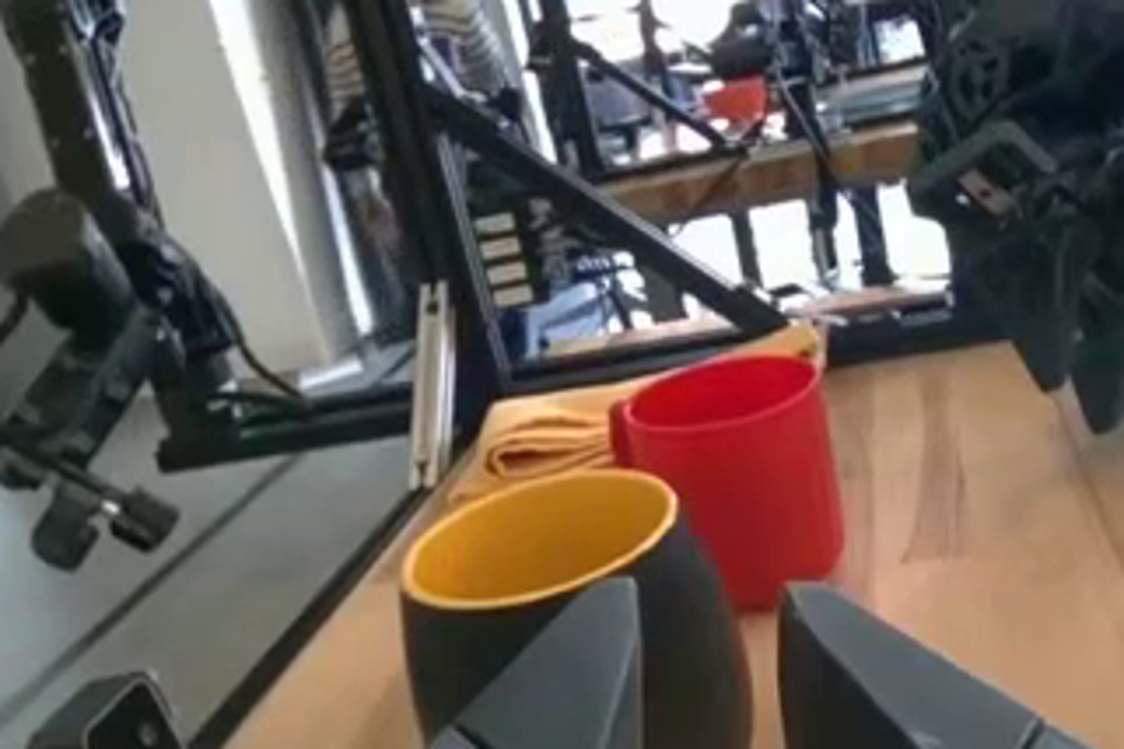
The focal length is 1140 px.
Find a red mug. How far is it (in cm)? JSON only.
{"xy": [723, 432], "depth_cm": 44.7}
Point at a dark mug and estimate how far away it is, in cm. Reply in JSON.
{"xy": [583, 526], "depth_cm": 37.7}
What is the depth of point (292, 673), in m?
0.530
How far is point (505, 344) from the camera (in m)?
0.846
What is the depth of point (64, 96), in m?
0.815
